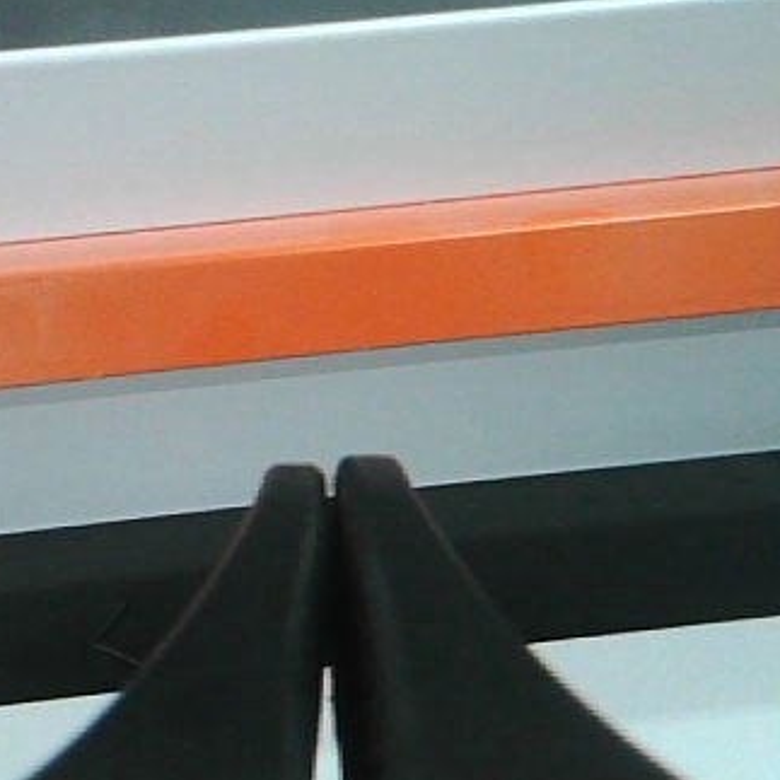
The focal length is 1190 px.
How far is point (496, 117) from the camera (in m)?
0.234
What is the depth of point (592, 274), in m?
0.220
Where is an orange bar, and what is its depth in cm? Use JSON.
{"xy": [358, 281], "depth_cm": 21.9}
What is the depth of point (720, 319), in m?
0.246
